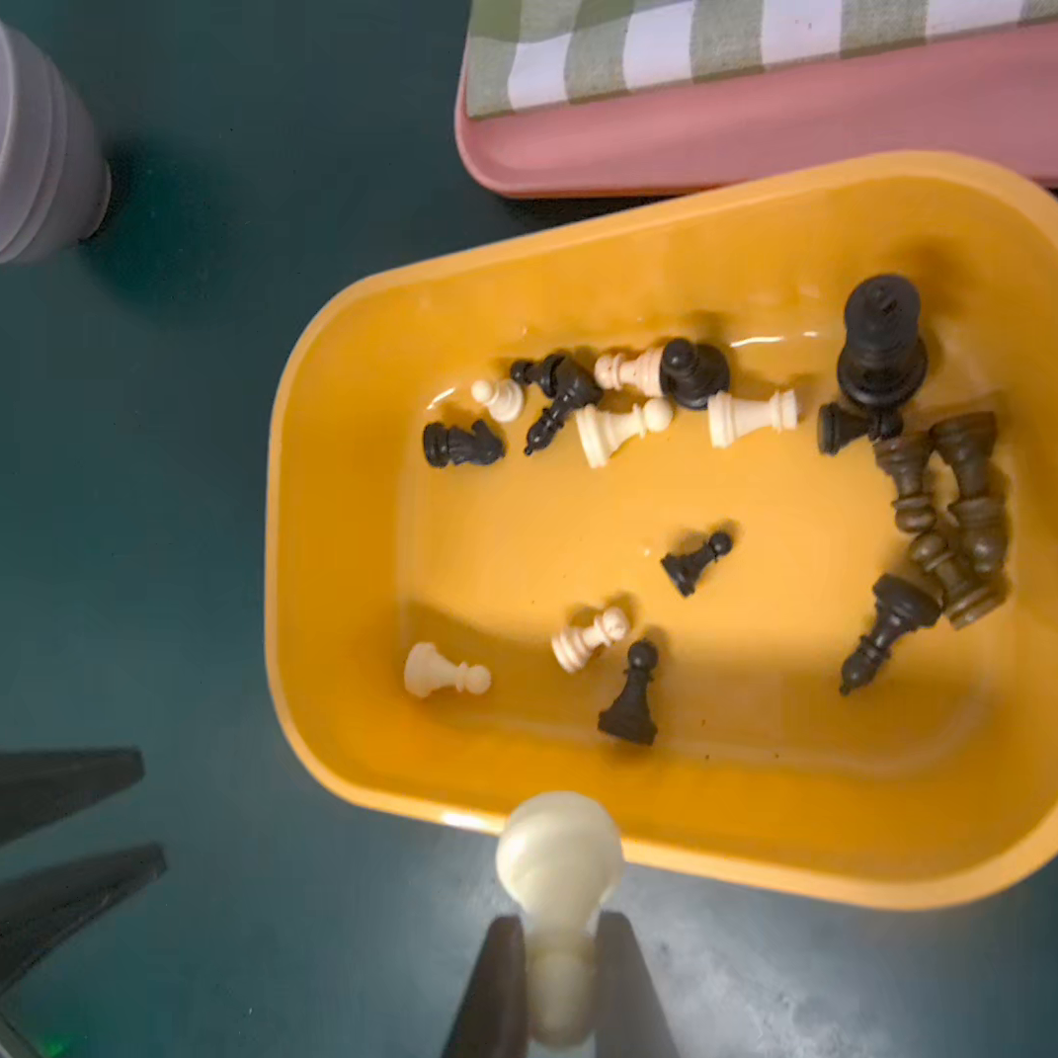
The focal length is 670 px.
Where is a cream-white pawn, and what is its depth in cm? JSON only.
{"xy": [431, 673], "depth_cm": 26.6}
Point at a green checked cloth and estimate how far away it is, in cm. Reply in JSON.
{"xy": [549, 51], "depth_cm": 25.2}
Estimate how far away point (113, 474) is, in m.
0.396
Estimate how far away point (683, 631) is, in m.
0.239
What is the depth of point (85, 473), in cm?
40.9
